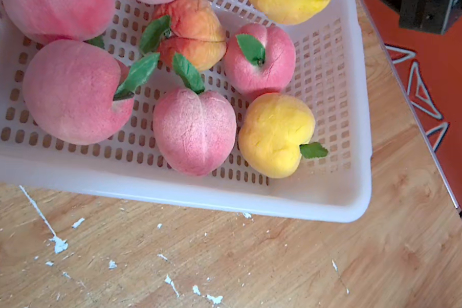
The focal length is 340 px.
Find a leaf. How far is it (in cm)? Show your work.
Location: (141, 70)
Endpoints: (122, 99), (152, 53)
Size in pixels = √((152 − 122)² + (99 − 53)²) = 55 px
Actual size ≈ 4.1 cm
Distance from the camera = focal length × actual size ÷ size in pixels = 340 × 4.1 ÷ 55 = 25.3 cm
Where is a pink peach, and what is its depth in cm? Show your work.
Location: (192, 118)
Endpoints: (153, 126), (235, 138)
Size in pixels = √((235 − 153)² + (138 − 126)²) = 83 px
Actual size ≈ 6.9 cm
Distance from the camera = focal length × actual size ÷ size in pixels = 340 × 6.9 ÷ 83 = 28.3 cm
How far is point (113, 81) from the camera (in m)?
0.250
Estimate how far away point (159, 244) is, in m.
0.313
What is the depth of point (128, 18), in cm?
33.9
